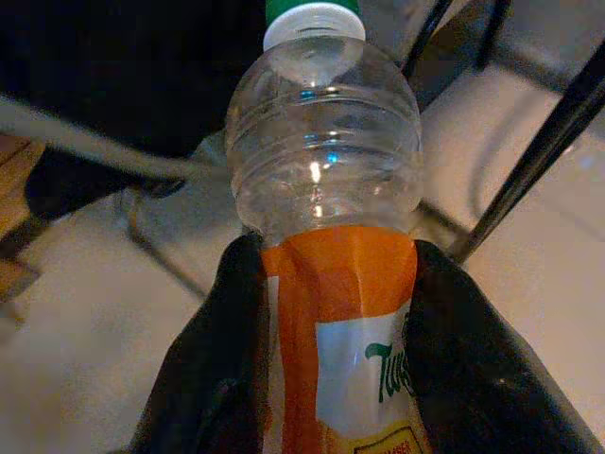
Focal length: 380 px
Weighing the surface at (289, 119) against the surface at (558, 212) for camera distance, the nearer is the surface at (289, 119).
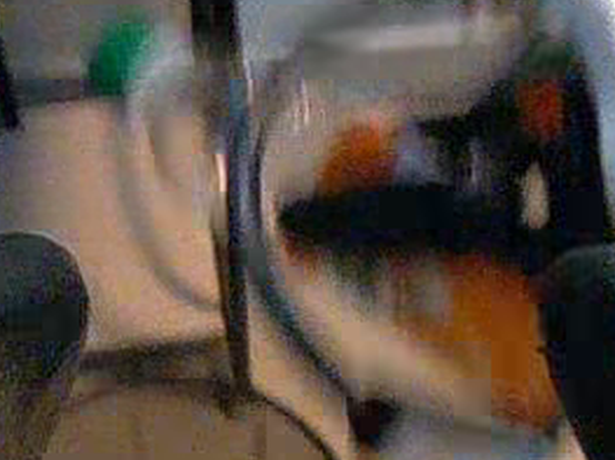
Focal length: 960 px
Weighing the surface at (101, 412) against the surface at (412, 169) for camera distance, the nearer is the surface at (412, 169).
